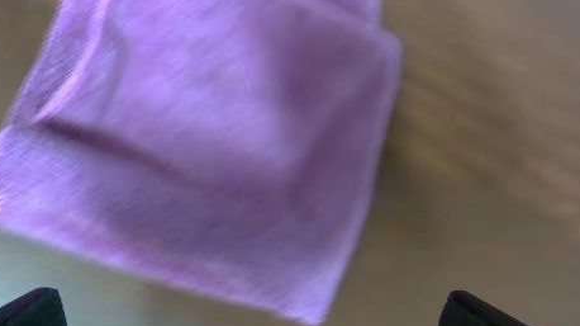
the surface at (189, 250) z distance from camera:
15.2 centimeters.
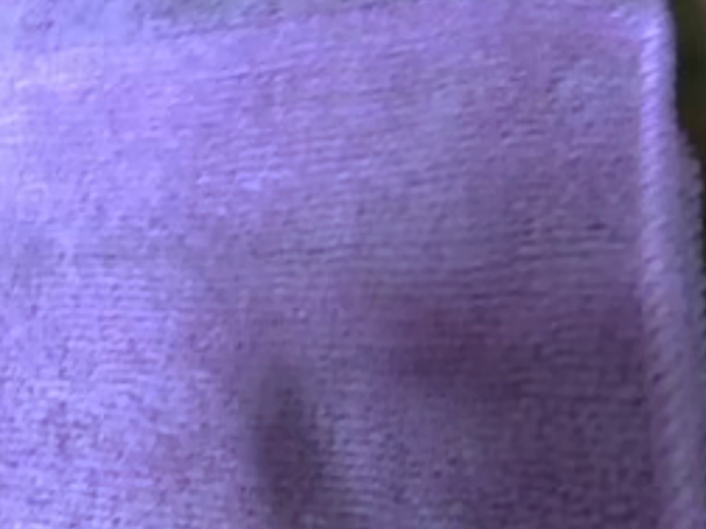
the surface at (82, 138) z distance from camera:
17.2 centimeters.
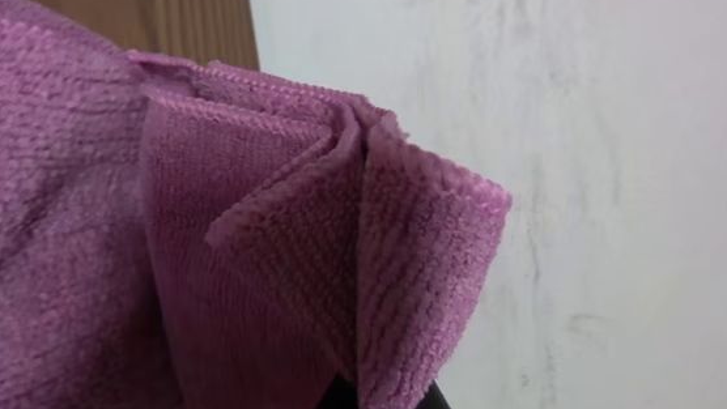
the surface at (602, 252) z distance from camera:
26.5 centimeters.
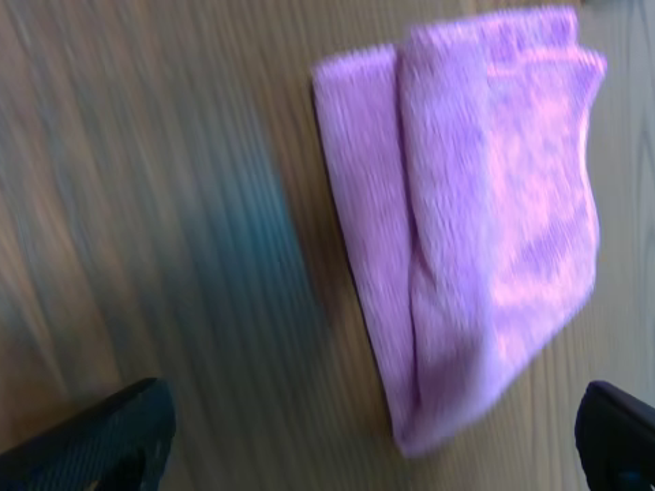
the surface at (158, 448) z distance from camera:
10.0 centimeters.
